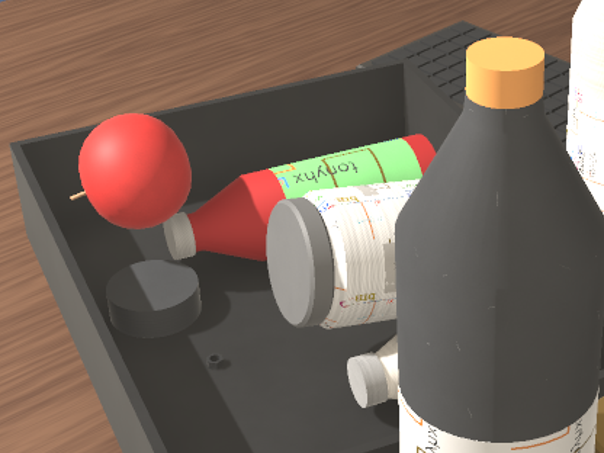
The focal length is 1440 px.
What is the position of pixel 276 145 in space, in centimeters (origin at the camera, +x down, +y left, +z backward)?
(-6.0, 1.9, -107.8)

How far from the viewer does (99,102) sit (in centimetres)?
121.9

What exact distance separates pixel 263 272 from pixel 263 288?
0.063 ft

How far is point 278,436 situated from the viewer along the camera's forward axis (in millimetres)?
837

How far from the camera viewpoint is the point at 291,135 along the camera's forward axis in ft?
3.536

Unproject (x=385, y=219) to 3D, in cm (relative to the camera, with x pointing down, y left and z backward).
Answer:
(-0.4, -4.8, -82.1)

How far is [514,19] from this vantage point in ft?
4.328

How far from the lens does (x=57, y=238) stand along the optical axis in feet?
2.944

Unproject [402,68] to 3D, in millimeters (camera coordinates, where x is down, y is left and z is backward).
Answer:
(-119, -76, -1085)

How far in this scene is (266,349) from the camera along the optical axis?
2.981 feet

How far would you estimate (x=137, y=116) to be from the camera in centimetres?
93.6

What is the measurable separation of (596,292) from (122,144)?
0.421m

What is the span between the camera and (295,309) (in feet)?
2.737

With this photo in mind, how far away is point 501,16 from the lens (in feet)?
4.351
